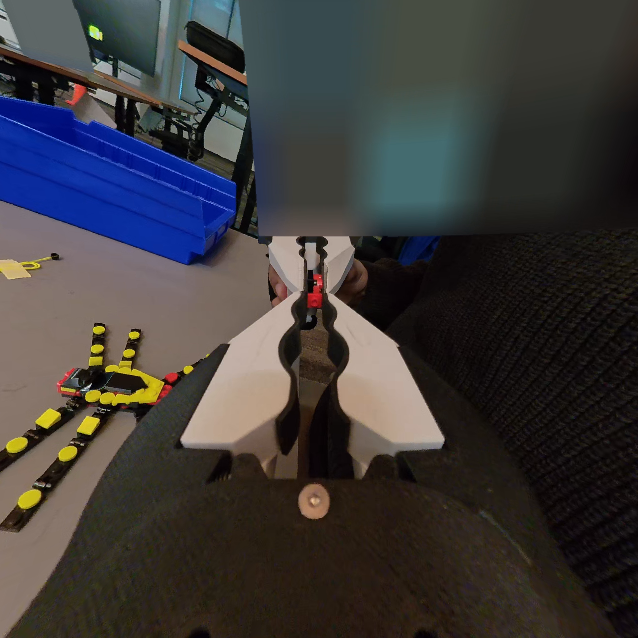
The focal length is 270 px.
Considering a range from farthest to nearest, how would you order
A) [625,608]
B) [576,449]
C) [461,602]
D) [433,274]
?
[433,274] → [576,449] → [625,608] → [461,602]

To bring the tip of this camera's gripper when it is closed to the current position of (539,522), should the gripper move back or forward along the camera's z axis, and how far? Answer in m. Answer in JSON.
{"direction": "back", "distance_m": 0.102}

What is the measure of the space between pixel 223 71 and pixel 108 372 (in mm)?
1621

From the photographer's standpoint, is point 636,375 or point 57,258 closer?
point 636,375

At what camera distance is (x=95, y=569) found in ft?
0.143

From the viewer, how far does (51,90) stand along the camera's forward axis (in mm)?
2114

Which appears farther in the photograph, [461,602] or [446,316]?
[446,316]

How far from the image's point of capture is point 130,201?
34.0cm

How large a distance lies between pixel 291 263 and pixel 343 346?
90 mm

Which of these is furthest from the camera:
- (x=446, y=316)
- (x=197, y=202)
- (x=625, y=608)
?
(x=197, y=202)

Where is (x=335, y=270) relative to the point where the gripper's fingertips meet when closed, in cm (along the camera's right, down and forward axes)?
(1.0, -1.7, 2.1)

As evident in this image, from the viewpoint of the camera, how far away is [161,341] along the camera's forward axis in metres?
0.260

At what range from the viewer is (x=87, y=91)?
2.215 metres

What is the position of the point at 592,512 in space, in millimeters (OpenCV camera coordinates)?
(112, 79, 109)

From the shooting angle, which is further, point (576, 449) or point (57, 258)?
point (57, 258)

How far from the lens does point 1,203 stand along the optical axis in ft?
1.098

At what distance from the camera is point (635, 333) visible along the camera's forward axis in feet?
0.372

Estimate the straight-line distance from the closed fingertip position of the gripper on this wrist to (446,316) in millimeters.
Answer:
142

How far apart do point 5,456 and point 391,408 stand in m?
0.209

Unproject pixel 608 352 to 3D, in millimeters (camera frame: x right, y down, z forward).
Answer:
(130, 15, 120)

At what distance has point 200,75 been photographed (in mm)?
1408

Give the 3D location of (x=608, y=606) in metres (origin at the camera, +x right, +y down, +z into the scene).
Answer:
(0.106, 0.105, 0.098)

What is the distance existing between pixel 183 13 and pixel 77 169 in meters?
7.350

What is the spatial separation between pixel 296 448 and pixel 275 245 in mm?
166

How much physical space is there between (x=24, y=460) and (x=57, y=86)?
3128 mm

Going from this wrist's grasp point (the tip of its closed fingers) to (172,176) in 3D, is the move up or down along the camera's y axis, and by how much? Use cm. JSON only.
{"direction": "up", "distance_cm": 25.0}

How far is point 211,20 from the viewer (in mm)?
4954
